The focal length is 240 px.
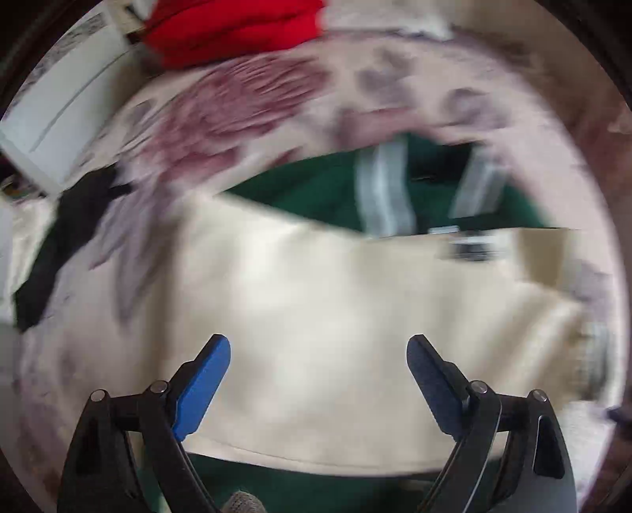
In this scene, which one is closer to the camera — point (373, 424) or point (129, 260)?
point (373, 424)

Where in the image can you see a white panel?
[62, 121]

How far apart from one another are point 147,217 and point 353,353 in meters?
0.349

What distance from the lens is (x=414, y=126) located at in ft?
1.046

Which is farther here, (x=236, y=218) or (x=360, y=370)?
(x=236, y=218)

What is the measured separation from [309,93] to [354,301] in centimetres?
39.2

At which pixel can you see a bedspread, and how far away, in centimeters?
[236, 103], 38.1 centimeters

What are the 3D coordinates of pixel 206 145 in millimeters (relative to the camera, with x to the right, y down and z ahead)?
(-189, -210, 343)

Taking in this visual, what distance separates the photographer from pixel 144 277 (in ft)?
0.879

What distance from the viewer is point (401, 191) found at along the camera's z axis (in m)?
0.241

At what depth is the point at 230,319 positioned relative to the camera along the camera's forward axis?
242 mm

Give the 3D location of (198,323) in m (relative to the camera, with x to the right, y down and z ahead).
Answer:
(-0.133, 0.061, 0.242)

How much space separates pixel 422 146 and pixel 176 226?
1.121 feet

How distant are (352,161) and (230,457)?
0.354 meters

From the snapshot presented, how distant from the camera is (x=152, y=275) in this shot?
26.8 cm

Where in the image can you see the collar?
[385, 193]

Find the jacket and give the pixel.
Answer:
[316, 308]

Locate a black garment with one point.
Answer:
[63,240]

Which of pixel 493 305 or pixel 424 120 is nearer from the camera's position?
pixel 493 305

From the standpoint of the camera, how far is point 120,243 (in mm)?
292

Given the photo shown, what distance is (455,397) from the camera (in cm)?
6.5

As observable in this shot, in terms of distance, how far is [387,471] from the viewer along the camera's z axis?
179 millimetres
